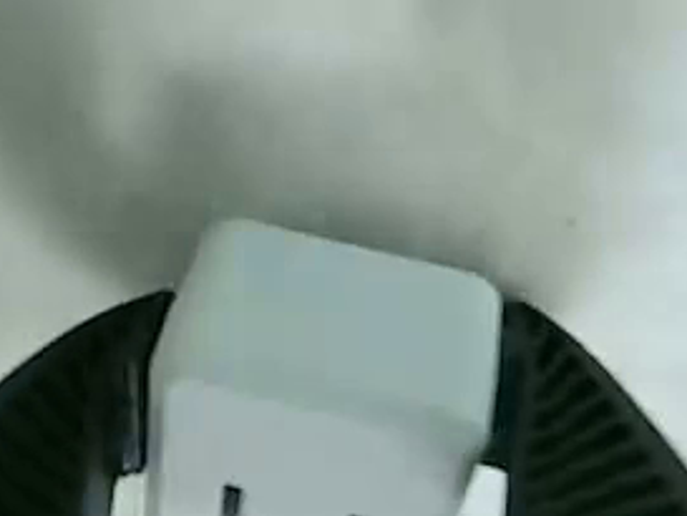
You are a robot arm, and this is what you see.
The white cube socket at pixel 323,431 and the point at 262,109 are 0.031 meters apart.
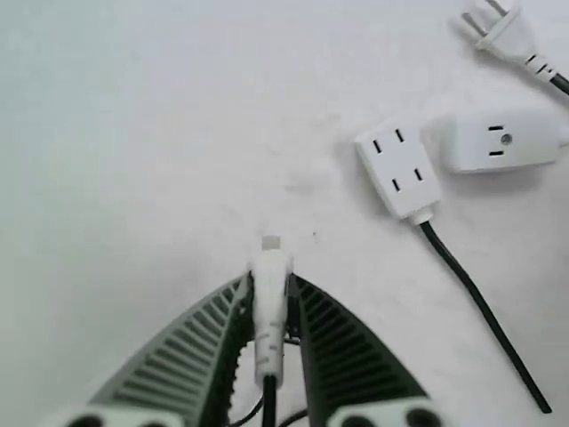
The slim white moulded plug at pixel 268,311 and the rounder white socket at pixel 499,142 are 0.146 meters apart.
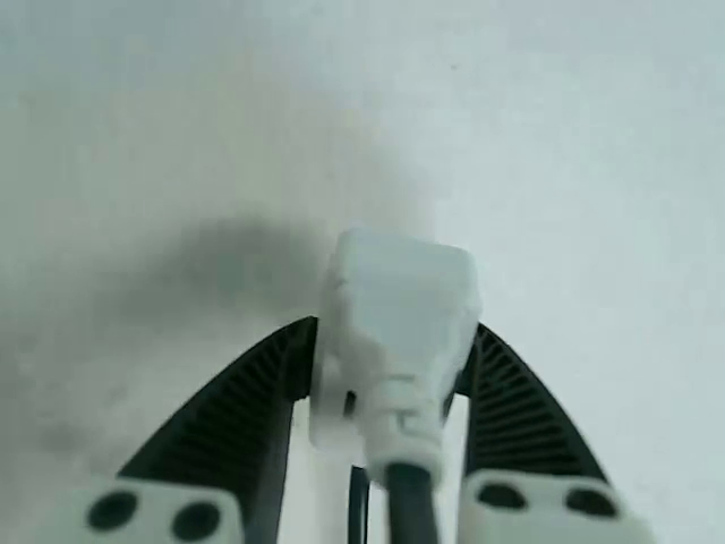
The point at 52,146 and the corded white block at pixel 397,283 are 0.100 meters apart.
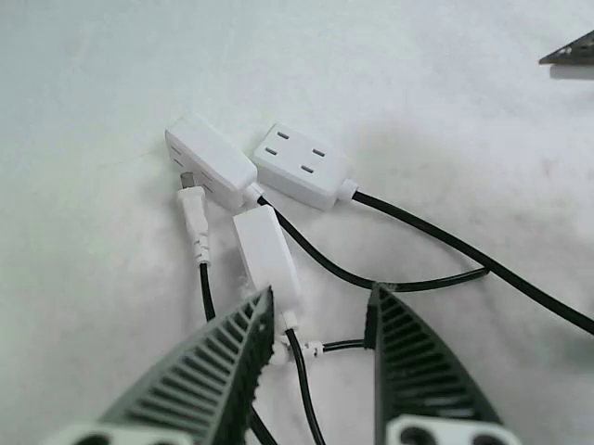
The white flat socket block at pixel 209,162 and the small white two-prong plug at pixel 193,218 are 0.026 meters apart.
